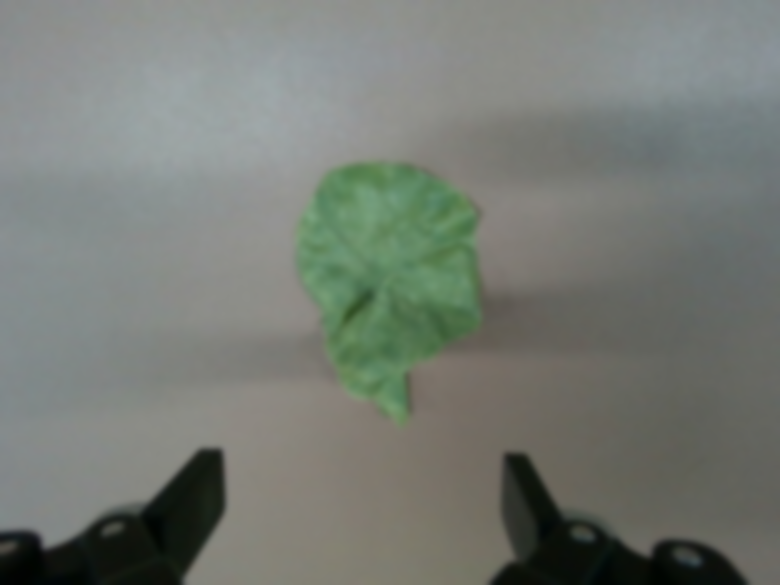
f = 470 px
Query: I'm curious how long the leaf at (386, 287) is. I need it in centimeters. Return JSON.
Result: {"answer_cm": 14.8}
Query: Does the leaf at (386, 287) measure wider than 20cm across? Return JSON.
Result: {"answer": false}
